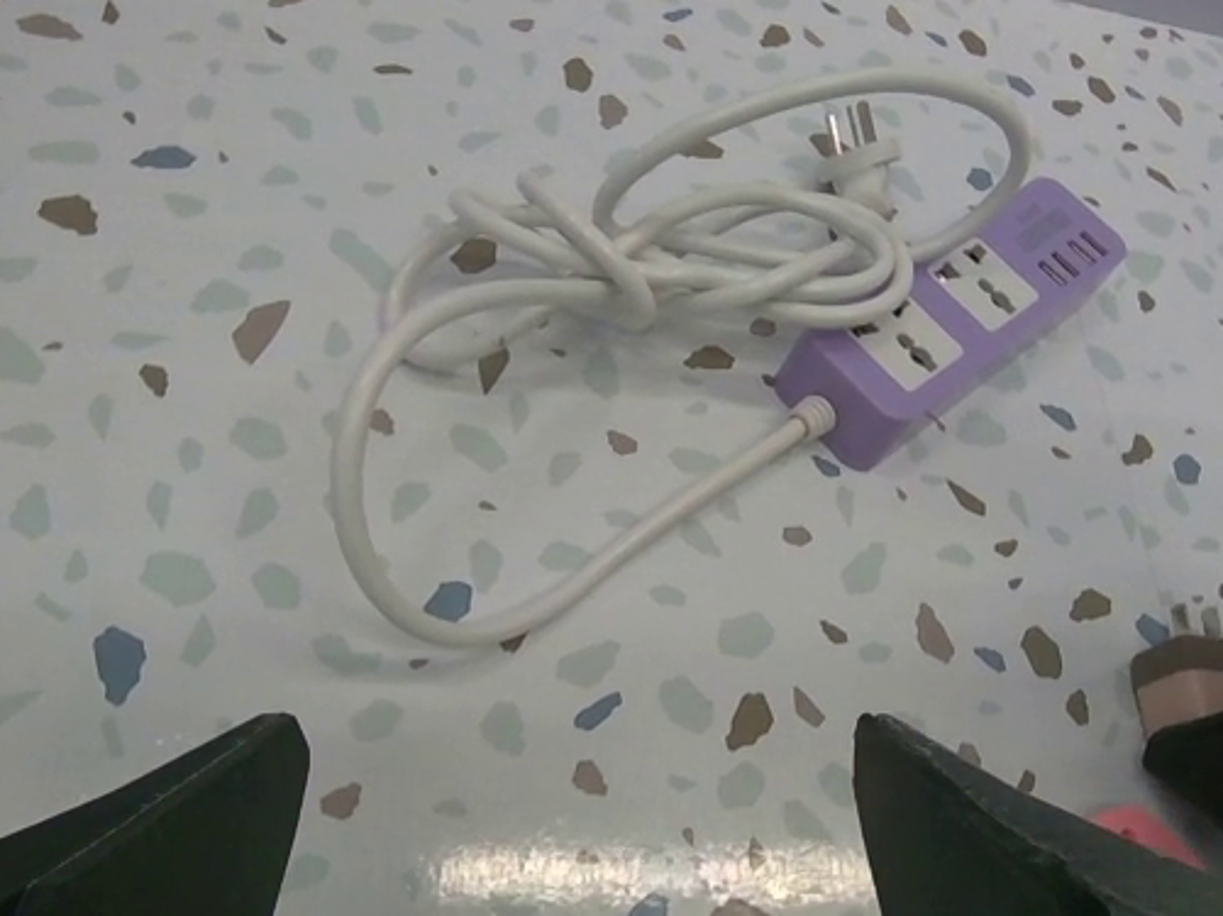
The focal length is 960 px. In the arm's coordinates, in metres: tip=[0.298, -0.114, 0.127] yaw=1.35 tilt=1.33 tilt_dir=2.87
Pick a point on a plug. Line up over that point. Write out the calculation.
Plug: pixel (1202, 672)
Where the gripper would land: (500, 875)
Gap right in the image ≈ 0.214 m
Gap up in the image ≈ 0.064 m
Image right, in the arm's axes = (cos(yaw), sin(yaw)) = (cos(1.35), sin(1.35)) = (0.219, 0.976)
Image up, in the arm's axes = (-sin(yaw), cos(yaw)) = (-0.976, 0.219)
Move = gap right × image right + gap up × image up = 0.214 × (0.219, 0.976) + 0.064 × (-0.976, 0.219) = (-0.016, 0.223) m
Goal = tip + move = (0.298, -0.114) + (-0.016, 0.223) = (0.282, 0.109) m
Distance to move = √((-0.016)² + 0.223²) = 0.224 m
Lined up before moving (within 0.02 m)? 0.224 ≥ 0.02, so no
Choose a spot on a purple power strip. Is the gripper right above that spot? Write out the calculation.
Purple power strip: pixel (1043, 255)
Where the gripper would land: (500, 875)
Gap right in the image ≈ 0.189 m
Gap up in the image ≈ 0.230 m
Image right, in the arm's axes = (cos(yaw), sin(yaw)) = (cos(1.35), sin(1.35)) = (0.219, 0.976)
Image up, in the arm's axes = (-sin(yaw), cos(yaw)) = (-0.976, 0.219)
Move = gap right × image right + gap up × image up = 0.189 × (0.219, 0.976) + 0.230 × (-0.976, 0.219) = (-0.183, 0.235) m
Goal = tip + move = (0.298, -0.114) + (-0.183, 0.235) = (0.115, 0.121) m
Distance to move = √((-0.183)² + 0.235²) = 0.298 m
Lined up (within 0.02 m)? 0.298 ≥ 0.02, so no
